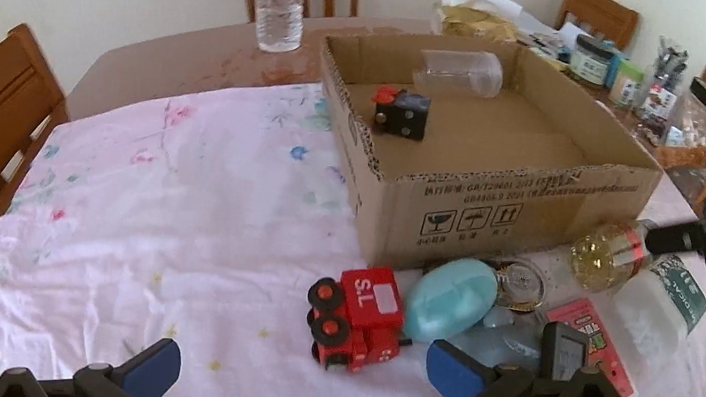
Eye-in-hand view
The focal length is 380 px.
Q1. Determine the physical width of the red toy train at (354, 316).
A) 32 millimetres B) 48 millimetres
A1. B

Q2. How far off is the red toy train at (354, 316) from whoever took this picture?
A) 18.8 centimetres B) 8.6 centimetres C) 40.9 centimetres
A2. A

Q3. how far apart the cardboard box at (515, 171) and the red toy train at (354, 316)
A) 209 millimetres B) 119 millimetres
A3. B

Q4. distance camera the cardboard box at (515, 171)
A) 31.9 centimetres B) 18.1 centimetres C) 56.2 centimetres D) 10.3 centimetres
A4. B

